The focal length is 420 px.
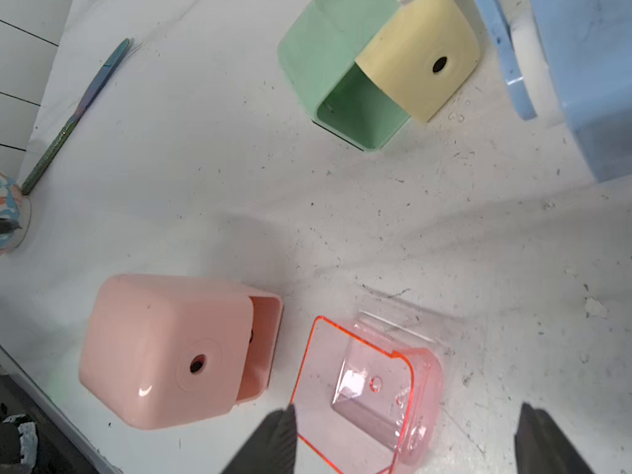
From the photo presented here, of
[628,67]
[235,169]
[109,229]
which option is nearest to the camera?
[628,67]

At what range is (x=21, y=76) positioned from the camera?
24.14 inches

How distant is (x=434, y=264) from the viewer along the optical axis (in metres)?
0.20

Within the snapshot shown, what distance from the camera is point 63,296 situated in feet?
1.46

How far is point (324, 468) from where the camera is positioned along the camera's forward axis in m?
0.23

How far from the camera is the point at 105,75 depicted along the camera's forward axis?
460 mm

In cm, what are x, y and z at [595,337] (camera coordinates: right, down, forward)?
(10.8, 3.7, 14.6)

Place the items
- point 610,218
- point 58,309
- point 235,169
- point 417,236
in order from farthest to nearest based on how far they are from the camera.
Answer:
1. point 58,309
2. point 235,169
3. point 417,236
4. point 610,218

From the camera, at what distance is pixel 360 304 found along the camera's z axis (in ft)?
0.73

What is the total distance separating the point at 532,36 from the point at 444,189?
0.10 meters

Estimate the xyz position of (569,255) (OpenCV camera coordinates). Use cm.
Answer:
(10.4, 0.8, 15.5)

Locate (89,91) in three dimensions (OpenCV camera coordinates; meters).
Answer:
(-0.226, -0.143, 0.478)

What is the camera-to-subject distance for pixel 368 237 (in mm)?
225

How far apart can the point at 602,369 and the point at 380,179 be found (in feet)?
0.43

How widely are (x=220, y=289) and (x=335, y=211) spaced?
7.0 cm

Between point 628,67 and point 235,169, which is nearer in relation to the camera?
point 628,67

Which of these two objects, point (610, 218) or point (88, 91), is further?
point (88, 91)

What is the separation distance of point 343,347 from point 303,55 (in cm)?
13.9

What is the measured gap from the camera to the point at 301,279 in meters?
0.25

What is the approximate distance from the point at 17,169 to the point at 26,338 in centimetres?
25.4

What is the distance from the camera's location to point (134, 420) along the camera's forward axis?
20.7cm

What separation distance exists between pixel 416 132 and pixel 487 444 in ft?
0.46

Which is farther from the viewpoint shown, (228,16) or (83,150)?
(83,150)
